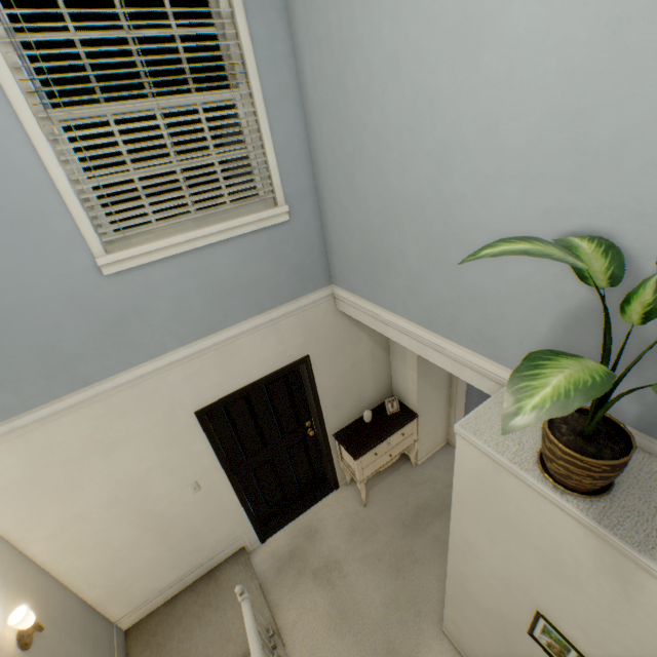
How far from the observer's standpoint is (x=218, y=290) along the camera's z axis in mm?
2469

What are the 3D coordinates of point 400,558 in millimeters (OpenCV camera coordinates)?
(769, 2447, 3488)

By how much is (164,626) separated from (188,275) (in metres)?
3.41

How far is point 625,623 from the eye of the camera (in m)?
1.22

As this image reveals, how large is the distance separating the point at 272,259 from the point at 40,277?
1.43m

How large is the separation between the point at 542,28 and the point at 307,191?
1722 mm

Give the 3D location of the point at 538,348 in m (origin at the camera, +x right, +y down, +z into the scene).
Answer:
(1.00, 0.09, 1.56)

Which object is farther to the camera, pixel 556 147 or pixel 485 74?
pixel 485 74

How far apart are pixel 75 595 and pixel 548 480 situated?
3.67 meters

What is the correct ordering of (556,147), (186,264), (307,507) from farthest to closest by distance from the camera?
(307,507) → (186,264) → (556,147)

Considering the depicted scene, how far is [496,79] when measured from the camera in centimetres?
125

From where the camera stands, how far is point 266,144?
226 cm

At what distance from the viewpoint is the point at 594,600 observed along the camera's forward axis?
51.3 inches

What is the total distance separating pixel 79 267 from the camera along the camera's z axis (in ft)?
6.43

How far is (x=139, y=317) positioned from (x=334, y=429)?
95.4 inches

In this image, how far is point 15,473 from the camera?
2.18 m

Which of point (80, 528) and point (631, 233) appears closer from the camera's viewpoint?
point (631, 233)

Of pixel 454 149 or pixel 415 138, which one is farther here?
pixel 415 138

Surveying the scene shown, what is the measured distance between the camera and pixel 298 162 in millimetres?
2445

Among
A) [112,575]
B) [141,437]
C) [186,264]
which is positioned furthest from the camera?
[112,575]

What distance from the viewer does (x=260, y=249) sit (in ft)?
8.31

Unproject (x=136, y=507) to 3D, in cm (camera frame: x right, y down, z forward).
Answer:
(-162, 151, 277)

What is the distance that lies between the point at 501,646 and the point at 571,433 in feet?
6.30
